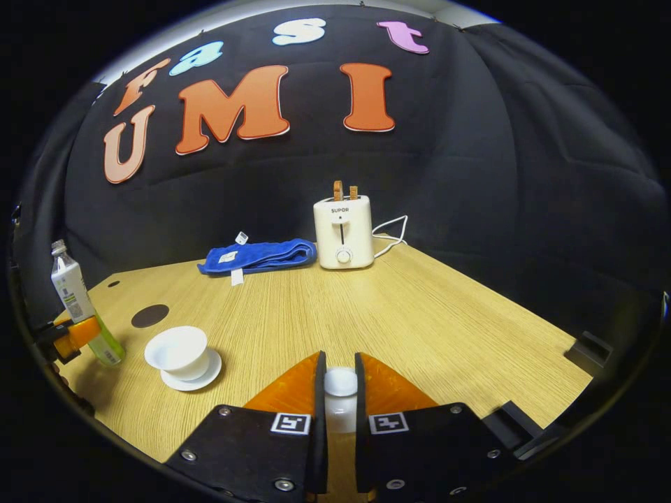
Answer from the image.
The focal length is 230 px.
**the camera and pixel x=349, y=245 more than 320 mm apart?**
yes

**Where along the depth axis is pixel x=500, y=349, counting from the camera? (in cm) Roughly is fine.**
about 19 cm

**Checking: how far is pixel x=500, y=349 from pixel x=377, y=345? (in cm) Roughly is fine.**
about 16 cm

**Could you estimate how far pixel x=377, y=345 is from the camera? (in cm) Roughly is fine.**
about 25 cm

